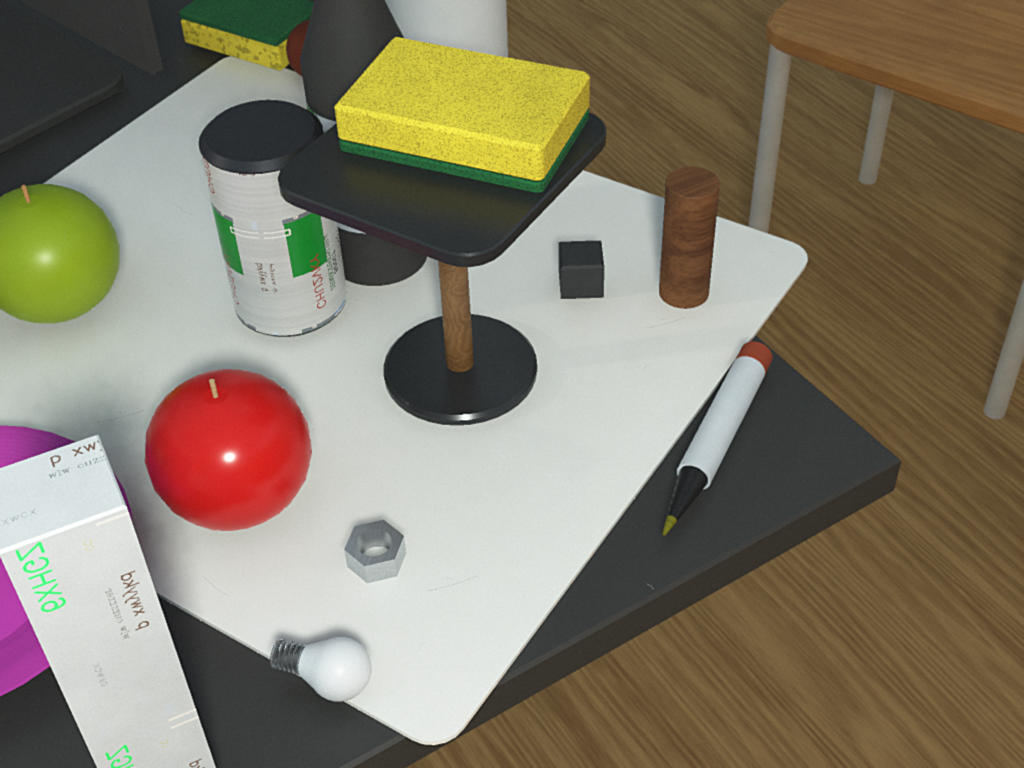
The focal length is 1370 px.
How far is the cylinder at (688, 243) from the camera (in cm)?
82.6
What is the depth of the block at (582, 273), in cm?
79.3
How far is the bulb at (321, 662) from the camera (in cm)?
59.5
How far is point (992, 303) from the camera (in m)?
2.007
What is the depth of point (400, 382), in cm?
74.8
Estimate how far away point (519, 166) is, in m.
0.625
